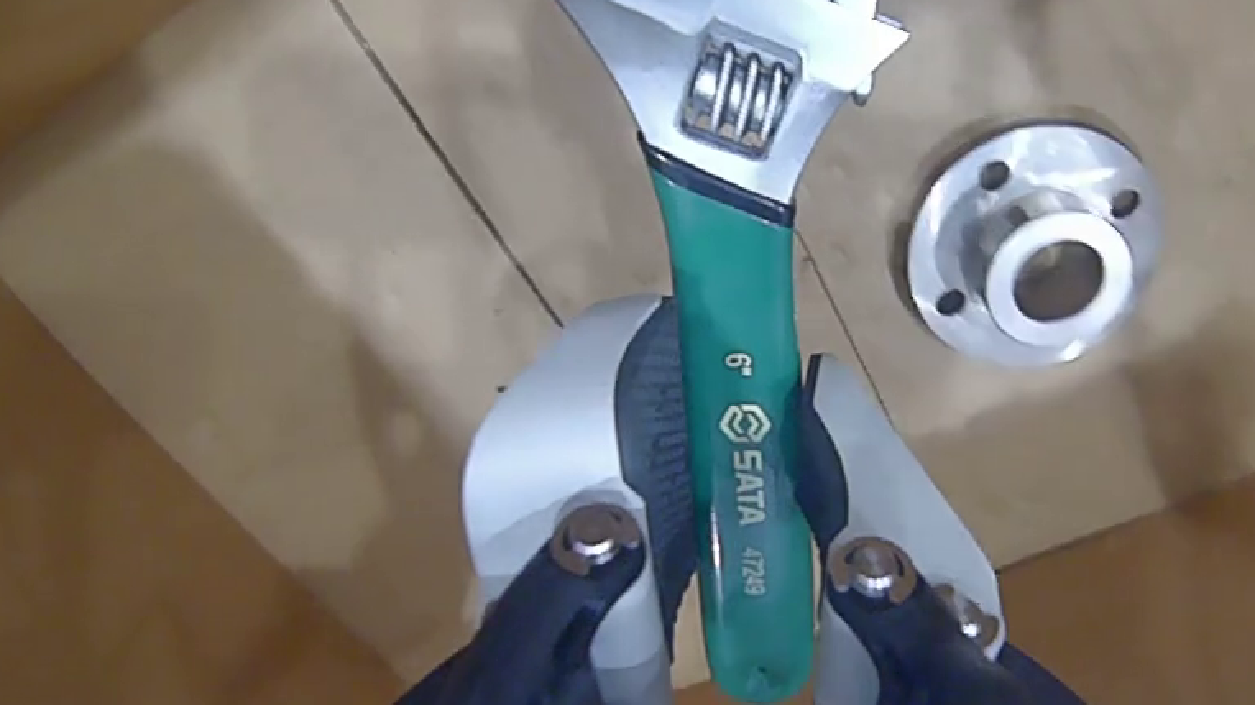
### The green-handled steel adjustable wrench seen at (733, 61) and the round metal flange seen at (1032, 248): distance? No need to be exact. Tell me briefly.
Estimated: 85 millimeters.

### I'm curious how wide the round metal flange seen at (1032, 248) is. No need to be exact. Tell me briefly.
I'd estimate 49 millimeters.

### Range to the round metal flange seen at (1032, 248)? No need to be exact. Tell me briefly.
Looks like 159 millimeters.

